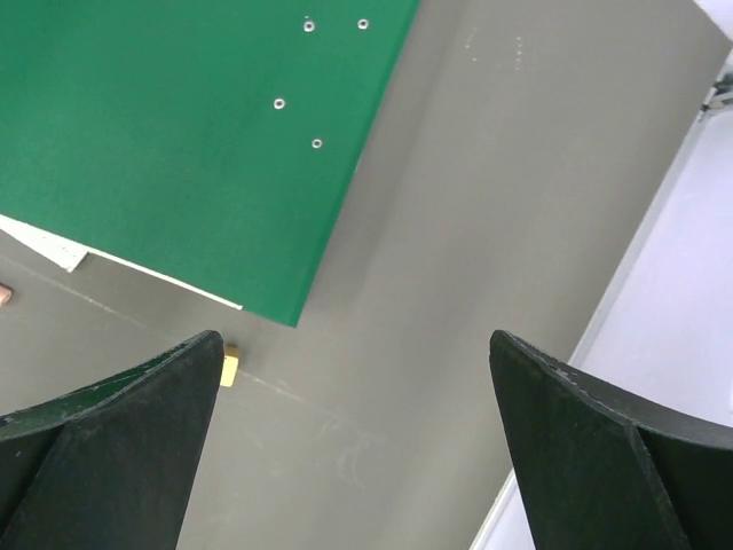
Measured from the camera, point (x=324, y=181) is 285 millimeters away.
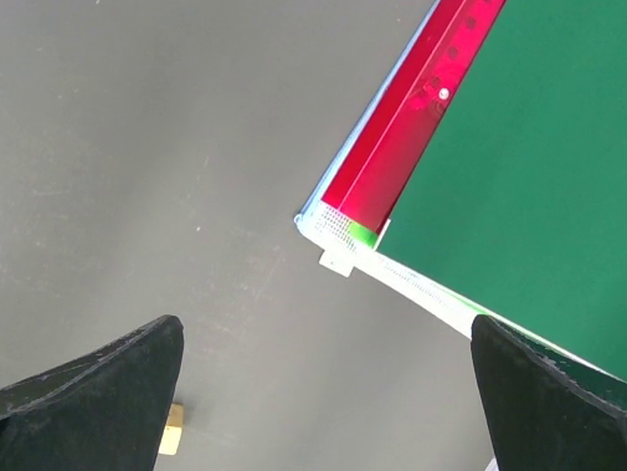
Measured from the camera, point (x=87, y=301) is 344 millimeters away.
